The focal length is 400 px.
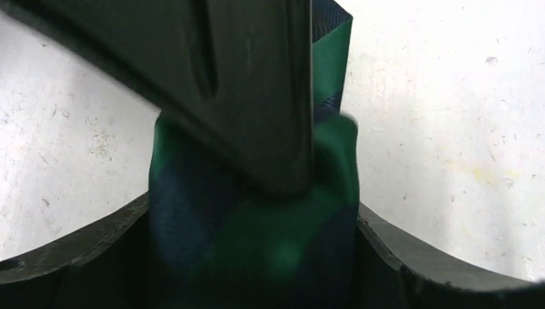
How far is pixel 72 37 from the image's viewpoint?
7.9 cm

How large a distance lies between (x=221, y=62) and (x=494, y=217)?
12.6cm

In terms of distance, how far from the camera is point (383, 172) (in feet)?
0.513

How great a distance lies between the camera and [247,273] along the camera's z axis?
0.330ft

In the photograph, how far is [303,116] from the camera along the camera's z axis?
0.089 metres

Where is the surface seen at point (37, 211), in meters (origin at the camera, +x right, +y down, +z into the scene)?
(-0.090, 0.022, 0.150)

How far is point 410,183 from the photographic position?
0.155 m

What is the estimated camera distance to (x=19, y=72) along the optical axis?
16.6 cm

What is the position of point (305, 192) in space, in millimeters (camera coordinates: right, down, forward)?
(8, 10, 102)

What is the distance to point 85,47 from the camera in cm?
8.1

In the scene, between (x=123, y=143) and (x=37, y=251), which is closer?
(x=37, y=251)

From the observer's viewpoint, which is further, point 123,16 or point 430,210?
point 430,210

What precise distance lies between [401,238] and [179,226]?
5.4cm

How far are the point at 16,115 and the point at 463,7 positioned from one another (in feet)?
0.655

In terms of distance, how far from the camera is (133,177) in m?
0.154

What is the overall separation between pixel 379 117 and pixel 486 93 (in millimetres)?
48

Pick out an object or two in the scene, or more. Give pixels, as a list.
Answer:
- tie (246, 265)

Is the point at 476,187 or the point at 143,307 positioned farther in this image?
the point at 476,187
